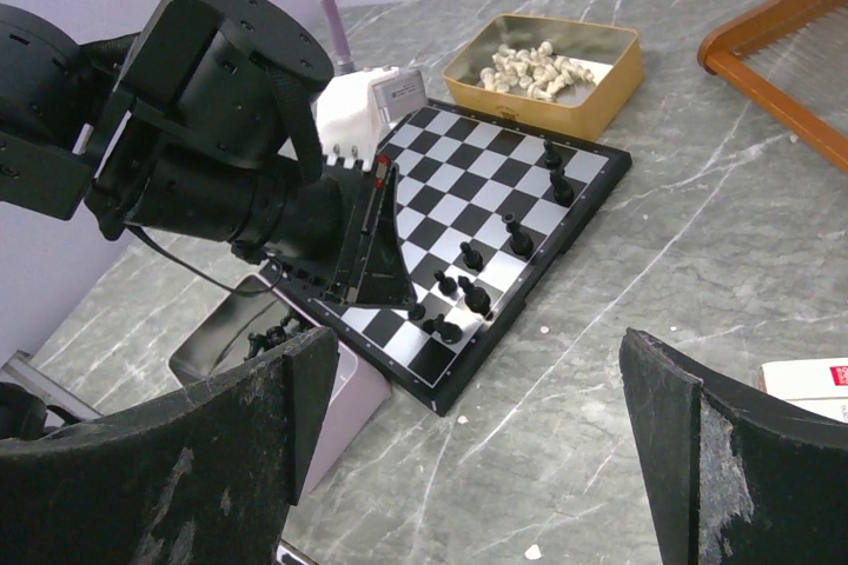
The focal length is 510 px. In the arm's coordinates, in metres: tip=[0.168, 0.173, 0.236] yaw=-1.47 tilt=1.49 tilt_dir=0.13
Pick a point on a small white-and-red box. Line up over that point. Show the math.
Small white-and-red box: at (822, 385)
Going straight down, the gripper lands at: (606, 503)
Offset right in the picture: about 0.134 m
Offset up in the picture: about 0.048 m
Picture right, in the arm's axes = (cos(yaw), sin(yaw)) = (cos(-1.47), sin(-1.47)) = (0.101, -0.995)
Picture up, in the arm's axes = (-sin(yaw), cos(yaw)) = (0.995, 0.101)
Move = offset right * picture right + offset up * picture up = 0.134 * (0.101, -0.995) + 0.048 * (0.995, 0.101) = (0.061, -0.128) m
Goal = tip + move = (0.168, 0.173) + (0.061, -0.128) = (0.229, 0.045) m
Distance to move = sqrt(0.061^2 + (-0.128)^2) = 0.142 m
Lined up before moving (within 0.02 m)? 0.142 >= 0.02, so no
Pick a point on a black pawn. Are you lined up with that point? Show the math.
Black pawn: at (475, 294)
Going straight down, the gripper lands at: (606, 503)
Offset right in the picture: about -0.084 m
Offset up in the picture: about 0.160 m
Picture right, in the arm's axes = (cos(yaw), sin(yaw)) = (cos(-1.47), sin(-1.47)) = (0.101, -0.995)
Picture up, in the arm's axes = (-sin(yaw), cos(yaw)) = (0.995, 0.101)
Move = offset right * picture right + offset up * picture up = -0.084 * (0.101, -0.995) + 0.160 * (0.995, 0.101) = (0.151, 0.100) m
Goal = tip + move = (0.168, 0.173) + (0.151, 0.100) = (0.319, 0.273) m
Distance to move = sqrt(0.151^2 + 0.100^2) = 0.181 m
Lined up (within 0.02 m)? 0.181 >= 0.02, so no
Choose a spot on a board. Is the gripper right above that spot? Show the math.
Board: at (464, 153)
Going straight down, the gripper lands at: (606, 503)
Offset right in the picture: about -0.103 m
Offset up in the picture: about 0.342 m
Picture right, in the arm's axes = (cos(yaw), sin(yaw)) = (cos(-1.47), sin(-1.47)) = (0.101, -0.995)
Picture up, in the arm's axes = (-sin(yaw), cos(yaw)) = (0.995, 0.101)
Move = offset right * picture right + offset up * picture up = -0.103 * (0.101, -0.995) + 0.342 * (0.995, 0.101) = (0.330, 0.137) m
Goal = tip + move = (0.168, 0.173) + (0.330, 0.137) = (0.498, 0.310) m
Distance to move = sqrt(0.330^2 + 0.137^2) = 0.357 m
Lined up (within 0.02 m)? 0.357 >= 0.02, so no
